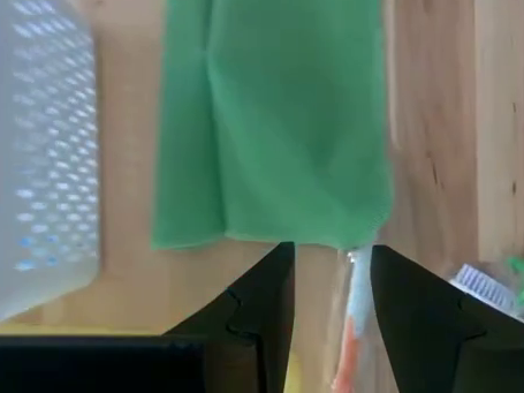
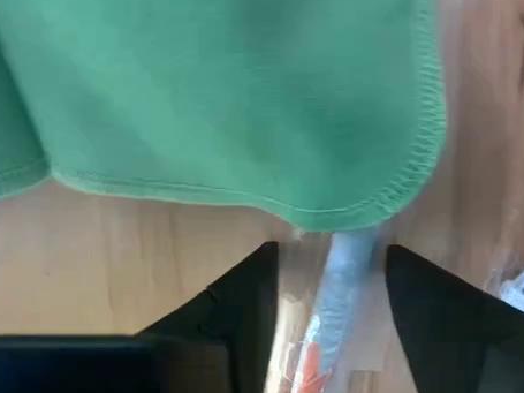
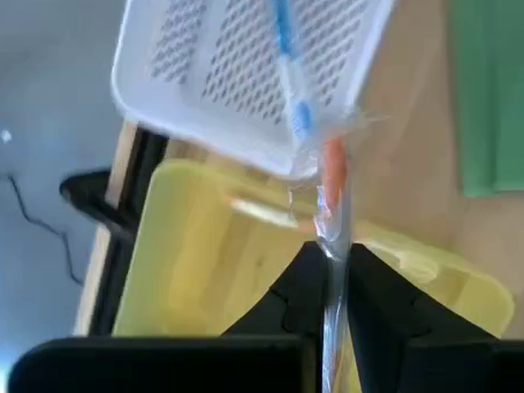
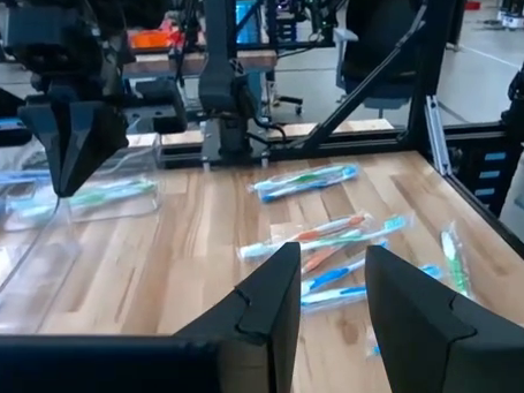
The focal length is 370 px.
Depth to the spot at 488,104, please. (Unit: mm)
3349 mm

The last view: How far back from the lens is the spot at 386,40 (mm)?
2335 mm

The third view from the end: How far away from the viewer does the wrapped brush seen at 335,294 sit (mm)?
103 mm

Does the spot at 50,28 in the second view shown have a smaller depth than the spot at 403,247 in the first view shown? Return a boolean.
true

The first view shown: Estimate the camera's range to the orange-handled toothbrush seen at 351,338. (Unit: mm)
202 mm

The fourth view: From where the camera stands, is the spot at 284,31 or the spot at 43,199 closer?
the spot at 43,199

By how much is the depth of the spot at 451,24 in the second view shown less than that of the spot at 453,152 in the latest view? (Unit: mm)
655 mm

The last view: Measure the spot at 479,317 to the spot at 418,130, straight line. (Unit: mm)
715 mm

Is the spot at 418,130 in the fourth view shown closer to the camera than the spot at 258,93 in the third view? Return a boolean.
false

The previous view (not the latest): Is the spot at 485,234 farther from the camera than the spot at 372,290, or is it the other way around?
the spot at 485,234

